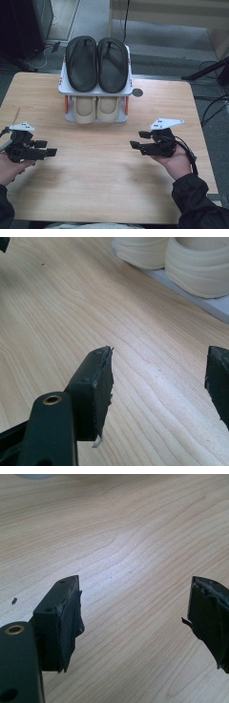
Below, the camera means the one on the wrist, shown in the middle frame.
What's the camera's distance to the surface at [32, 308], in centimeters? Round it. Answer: 30
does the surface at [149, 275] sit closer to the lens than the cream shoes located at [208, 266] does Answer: nope
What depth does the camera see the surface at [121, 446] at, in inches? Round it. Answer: 7
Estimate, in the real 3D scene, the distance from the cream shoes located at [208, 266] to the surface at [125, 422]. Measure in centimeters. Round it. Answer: 16
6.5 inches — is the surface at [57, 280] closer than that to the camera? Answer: nope
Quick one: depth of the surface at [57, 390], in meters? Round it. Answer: 0.22
